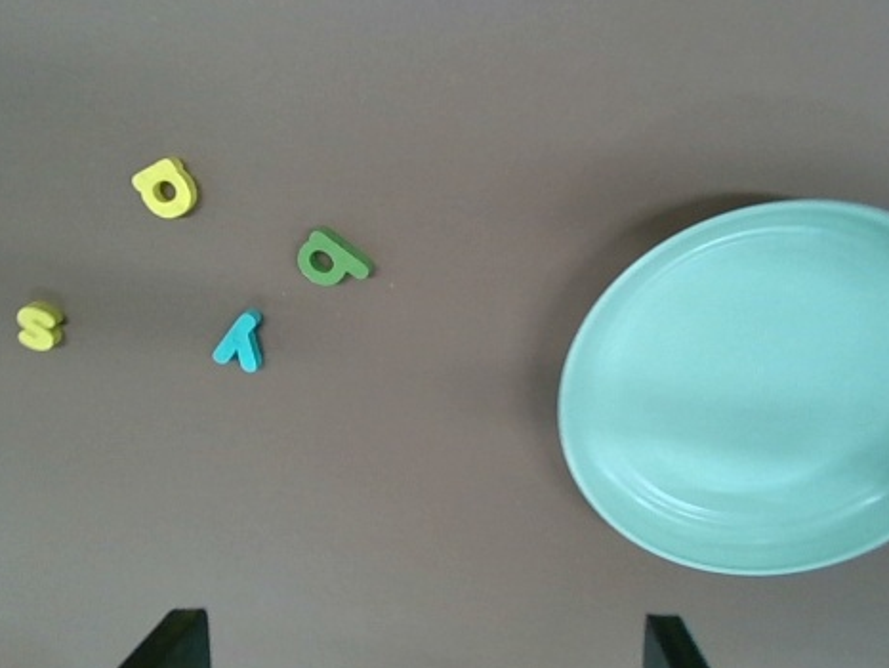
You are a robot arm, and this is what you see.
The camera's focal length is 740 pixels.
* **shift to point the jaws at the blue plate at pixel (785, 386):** Right by 6.3 inches; up by 1.0 inches.
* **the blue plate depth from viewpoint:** 14.2 inches.
